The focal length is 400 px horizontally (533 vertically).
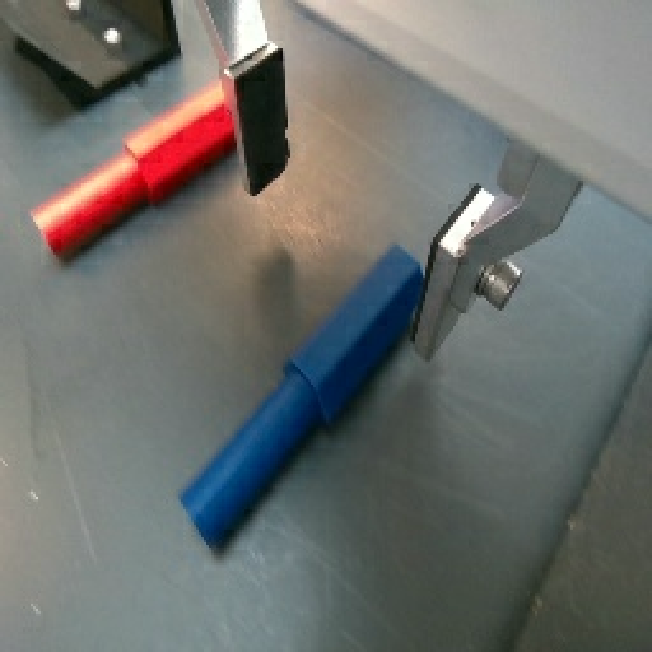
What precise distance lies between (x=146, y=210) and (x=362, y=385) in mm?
122

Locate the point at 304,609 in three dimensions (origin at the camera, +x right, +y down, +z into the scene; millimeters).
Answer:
(-4, 62, 114)

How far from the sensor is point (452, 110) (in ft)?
0.740

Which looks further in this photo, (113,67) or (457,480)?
(113,67)

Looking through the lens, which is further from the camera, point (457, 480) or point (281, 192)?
point (281, 192)

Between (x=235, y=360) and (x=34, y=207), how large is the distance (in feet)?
0.407

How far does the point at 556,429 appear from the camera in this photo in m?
0.139

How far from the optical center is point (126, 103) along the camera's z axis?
0.753ft

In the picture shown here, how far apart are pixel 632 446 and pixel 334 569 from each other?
9.6 centimetres

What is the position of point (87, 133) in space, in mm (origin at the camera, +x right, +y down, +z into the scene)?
(-127, -79, 217)

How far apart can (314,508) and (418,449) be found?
3.8 cm

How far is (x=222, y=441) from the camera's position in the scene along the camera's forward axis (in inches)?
5.38

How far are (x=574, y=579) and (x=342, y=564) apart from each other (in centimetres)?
6.3

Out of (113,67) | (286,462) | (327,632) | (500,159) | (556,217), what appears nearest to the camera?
(556,217)

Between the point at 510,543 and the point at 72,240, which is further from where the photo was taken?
the point at 72,240

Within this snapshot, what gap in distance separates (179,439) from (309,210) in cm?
9.8

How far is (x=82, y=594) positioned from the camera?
0.379 feet

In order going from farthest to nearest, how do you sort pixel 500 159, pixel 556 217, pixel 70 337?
pixel 500 159 → pixel 70 337 → pixel 556 217

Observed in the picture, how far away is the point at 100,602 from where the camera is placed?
11.5cm

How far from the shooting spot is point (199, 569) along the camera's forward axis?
0.389ft

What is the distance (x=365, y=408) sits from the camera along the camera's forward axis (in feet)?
0.466

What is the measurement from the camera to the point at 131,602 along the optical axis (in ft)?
0.376

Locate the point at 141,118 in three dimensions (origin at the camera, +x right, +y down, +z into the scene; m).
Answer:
(-0.100, -0.088, 0.222)
